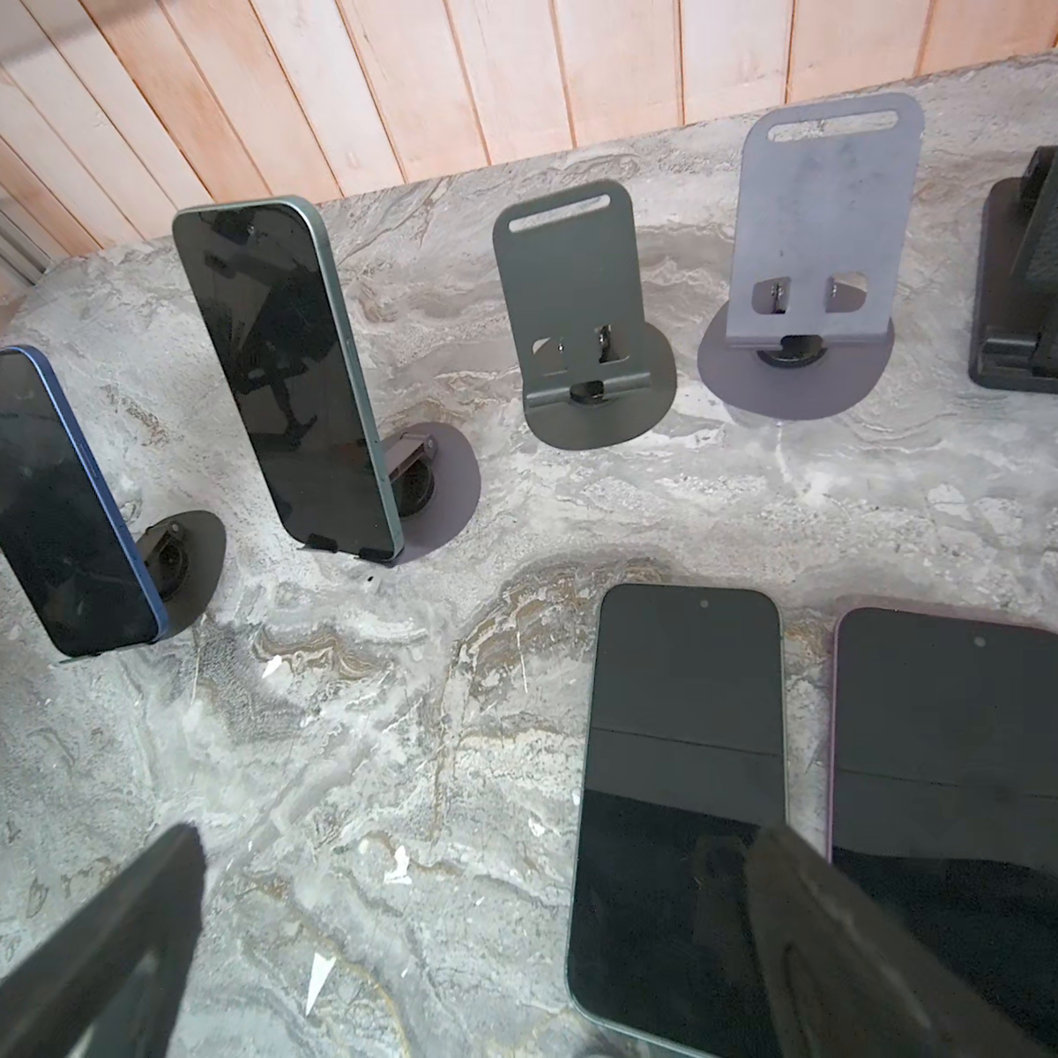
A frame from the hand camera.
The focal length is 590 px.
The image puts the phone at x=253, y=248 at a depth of 21.7 cm.
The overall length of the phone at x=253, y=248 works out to 14.4 cm.
